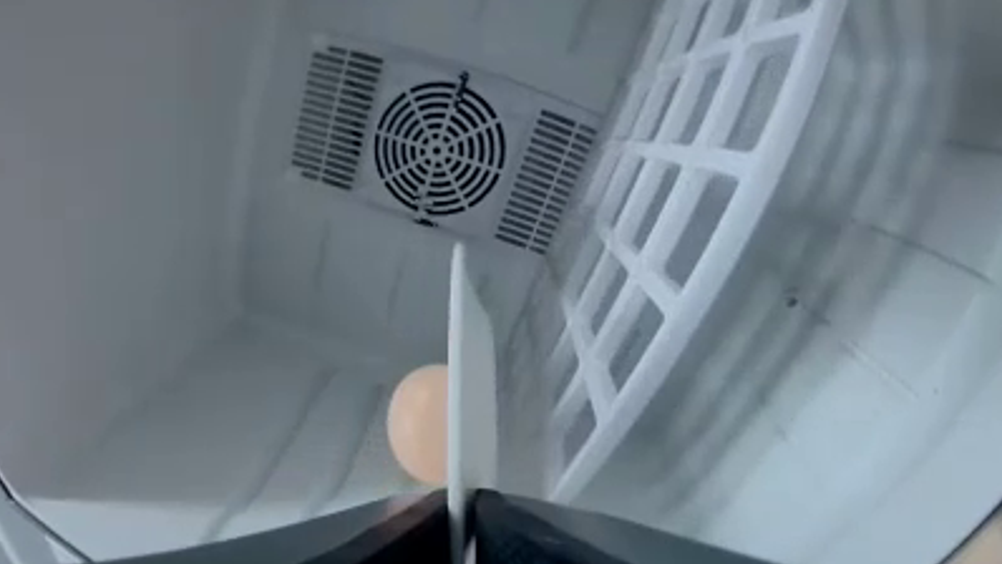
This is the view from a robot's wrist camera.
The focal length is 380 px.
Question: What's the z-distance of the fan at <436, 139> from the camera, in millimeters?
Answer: 212 millimeters.

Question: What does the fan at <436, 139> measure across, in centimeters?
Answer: 8.0 centimeters.

